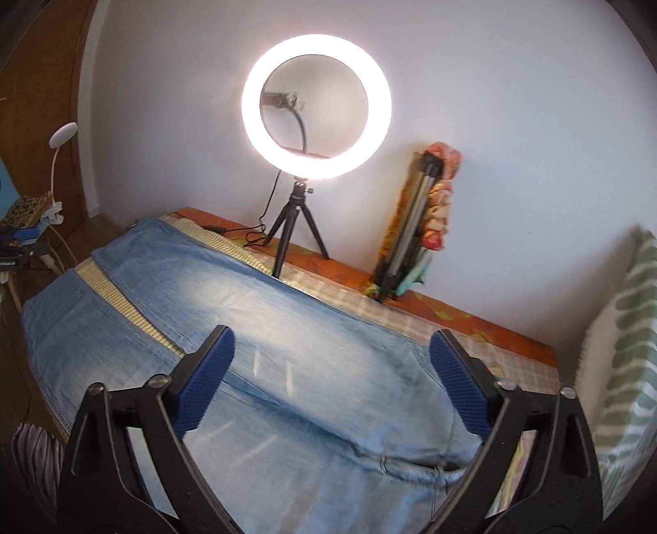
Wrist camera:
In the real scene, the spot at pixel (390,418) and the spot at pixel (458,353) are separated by 25.7 centimetres, point to point.
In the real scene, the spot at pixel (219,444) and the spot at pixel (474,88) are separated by 64.0 centimetres, point to point.
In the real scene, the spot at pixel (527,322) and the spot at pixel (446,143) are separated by 46.0 centimetres, point to point.
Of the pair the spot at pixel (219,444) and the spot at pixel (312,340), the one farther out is the spot at pixel (312,340).
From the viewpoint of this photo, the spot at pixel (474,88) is 30.3 centimetres away.
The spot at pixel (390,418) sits 27.7 centimetres from the camera.
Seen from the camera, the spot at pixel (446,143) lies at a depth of 37.6 centimetres.
